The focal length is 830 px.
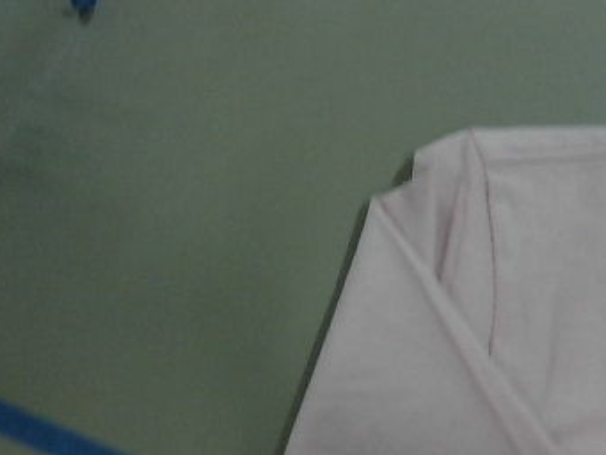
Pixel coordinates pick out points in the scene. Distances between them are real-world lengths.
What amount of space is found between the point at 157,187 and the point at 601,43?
0.21 metres

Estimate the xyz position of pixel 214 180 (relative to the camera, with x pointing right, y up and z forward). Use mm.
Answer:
(-34, 18, 324)

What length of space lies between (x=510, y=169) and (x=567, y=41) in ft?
0.24

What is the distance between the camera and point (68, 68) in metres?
0.34

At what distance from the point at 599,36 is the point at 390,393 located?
0.20 meters

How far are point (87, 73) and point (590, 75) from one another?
0.700 feet

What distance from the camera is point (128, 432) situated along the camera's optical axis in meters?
0.28

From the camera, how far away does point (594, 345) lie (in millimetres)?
312

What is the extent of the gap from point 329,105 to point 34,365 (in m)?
0.15

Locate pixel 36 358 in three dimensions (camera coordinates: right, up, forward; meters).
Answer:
(-0.091, -0.045, 0.290)

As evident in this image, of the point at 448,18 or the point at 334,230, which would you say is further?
the point at 448,18

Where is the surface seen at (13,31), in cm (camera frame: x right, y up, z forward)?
(-11.2, 7.6, 33.8)

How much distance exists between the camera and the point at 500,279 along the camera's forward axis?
0.32 metres

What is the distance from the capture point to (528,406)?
300mm

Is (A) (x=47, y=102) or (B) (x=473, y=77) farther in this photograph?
(B) (x=473, y=77)

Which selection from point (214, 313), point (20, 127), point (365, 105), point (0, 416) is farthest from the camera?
point (365, 105)

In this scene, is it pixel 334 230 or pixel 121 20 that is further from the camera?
pixel 121 20

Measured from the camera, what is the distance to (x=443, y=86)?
35.2 cm

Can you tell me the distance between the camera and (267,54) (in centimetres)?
34.8

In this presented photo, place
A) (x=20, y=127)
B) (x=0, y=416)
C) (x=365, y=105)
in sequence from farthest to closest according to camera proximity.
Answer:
(x=365, y=105) > (x=20, y=127) > (x=0, y=416)

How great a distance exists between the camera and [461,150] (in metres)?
0.34

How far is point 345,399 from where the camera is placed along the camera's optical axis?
0.29m

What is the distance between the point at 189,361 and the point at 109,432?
0.04 metres
